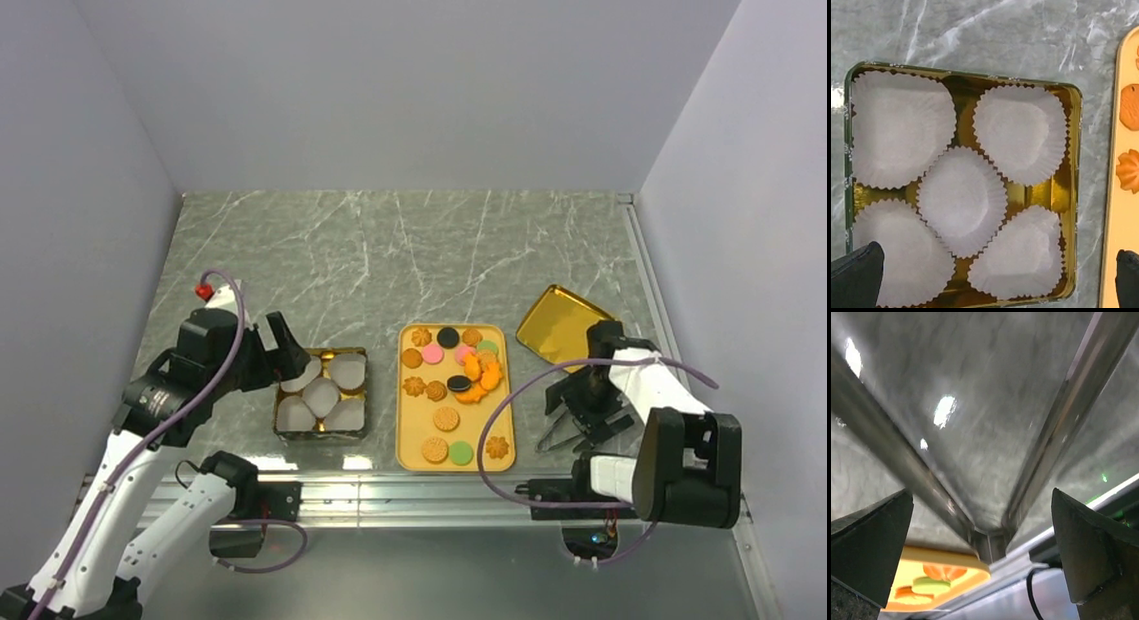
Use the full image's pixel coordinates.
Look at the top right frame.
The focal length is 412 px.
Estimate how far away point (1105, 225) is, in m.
0.40
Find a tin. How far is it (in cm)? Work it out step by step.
Position in the image: (1070, 215)
Edge pixels: (845, 192), (1076, 192)
Apparent span = 1076 - 845 = 231 px
True span ≈ 17.3 cm
Depth = focal length · true span / apparent span = 412 · 17.3 / 231 = 30.9 cm
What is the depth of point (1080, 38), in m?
0.37
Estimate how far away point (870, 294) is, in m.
0.14
